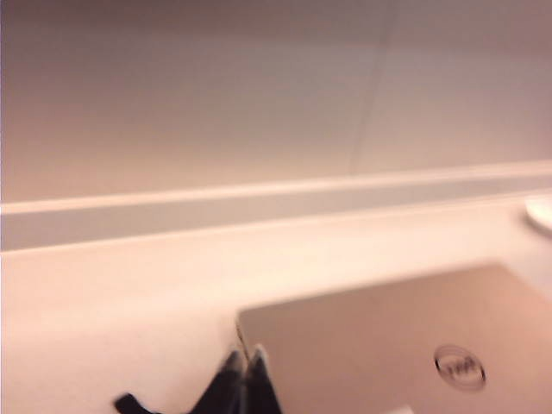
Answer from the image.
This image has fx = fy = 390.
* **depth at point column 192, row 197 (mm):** 477
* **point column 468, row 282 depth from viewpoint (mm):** 431
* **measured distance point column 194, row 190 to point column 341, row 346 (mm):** 261
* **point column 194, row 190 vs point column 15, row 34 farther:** point column 194, row 190
